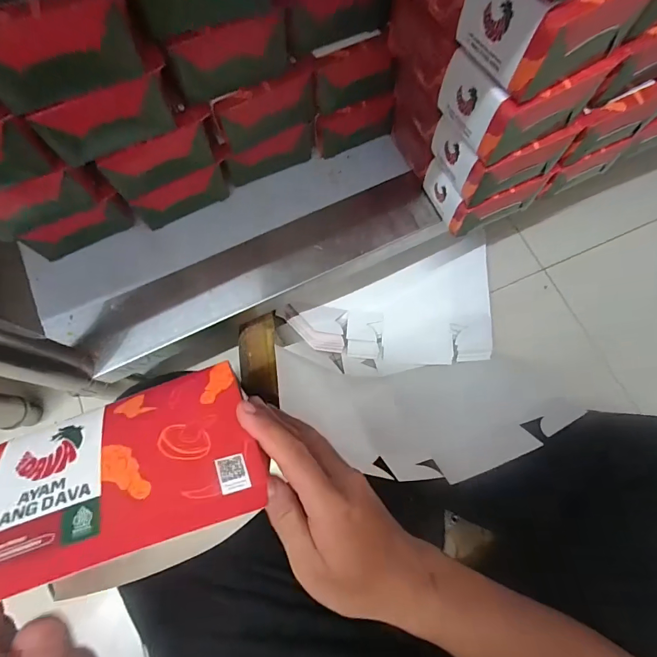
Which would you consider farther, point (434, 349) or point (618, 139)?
point (434, 349)

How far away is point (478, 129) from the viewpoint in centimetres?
35.8

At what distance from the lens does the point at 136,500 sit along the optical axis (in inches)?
9.30

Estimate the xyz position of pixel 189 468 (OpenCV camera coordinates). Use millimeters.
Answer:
(-89, 90, 255)

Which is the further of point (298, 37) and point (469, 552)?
point (469, 552)

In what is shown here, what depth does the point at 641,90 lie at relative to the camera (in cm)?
40.9

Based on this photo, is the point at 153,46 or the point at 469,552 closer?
the point at 153,46

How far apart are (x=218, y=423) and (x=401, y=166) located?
42.6cm

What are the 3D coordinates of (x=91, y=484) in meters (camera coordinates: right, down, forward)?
(-0.145, 0.095, 0.241)

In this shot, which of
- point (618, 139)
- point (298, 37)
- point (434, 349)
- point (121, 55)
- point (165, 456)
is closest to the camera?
point (165, 456)

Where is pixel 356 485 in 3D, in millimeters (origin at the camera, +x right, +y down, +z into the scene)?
(20, 113, 285)

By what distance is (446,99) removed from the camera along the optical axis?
37.5cm

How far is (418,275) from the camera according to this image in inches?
26.21

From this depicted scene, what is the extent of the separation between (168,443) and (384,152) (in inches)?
18.18

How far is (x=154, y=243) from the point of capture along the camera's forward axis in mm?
515

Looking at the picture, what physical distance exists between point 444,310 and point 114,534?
54.1 cm

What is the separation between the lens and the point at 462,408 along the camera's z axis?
1.728 ft

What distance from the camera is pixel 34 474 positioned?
0.826 feet

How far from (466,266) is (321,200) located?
0.883 feet

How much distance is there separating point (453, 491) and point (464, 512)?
0.026 metres

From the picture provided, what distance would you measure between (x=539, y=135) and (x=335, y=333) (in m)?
0.374

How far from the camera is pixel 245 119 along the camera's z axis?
43.2 cm

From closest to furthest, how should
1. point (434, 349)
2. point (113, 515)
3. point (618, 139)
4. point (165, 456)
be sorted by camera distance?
point (113, 515) → point (165, 456) → point (618, 139) → point (434, 349)
